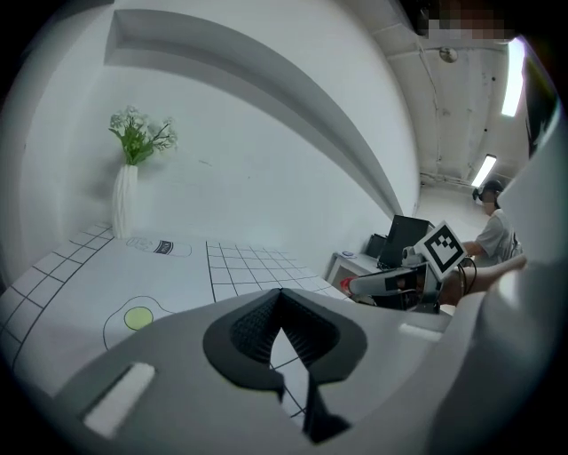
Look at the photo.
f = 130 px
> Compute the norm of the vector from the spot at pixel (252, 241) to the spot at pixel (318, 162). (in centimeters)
~50.4 centimeters
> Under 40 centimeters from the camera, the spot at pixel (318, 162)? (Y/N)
N
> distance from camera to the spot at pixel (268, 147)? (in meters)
~0.485 meters
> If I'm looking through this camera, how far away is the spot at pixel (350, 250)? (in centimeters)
~107.8 centimeters
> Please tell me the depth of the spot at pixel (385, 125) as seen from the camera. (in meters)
~0.718 meters
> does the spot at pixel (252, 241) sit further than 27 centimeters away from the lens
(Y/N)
Y
